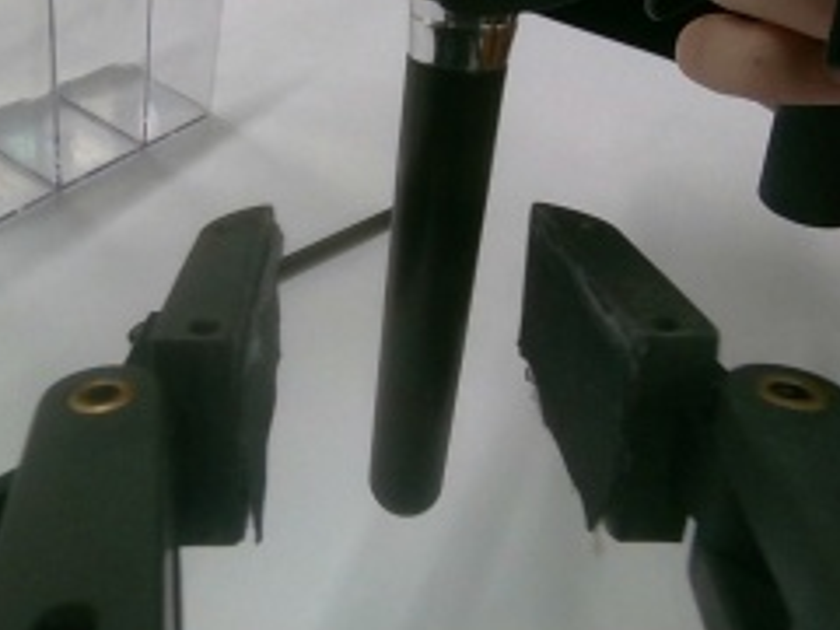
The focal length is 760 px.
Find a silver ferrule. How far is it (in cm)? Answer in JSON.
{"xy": [460, 43], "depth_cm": 8.1}
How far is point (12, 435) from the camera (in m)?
0.19
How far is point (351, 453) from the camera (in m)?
0.20
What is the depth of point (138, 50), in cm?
26.2
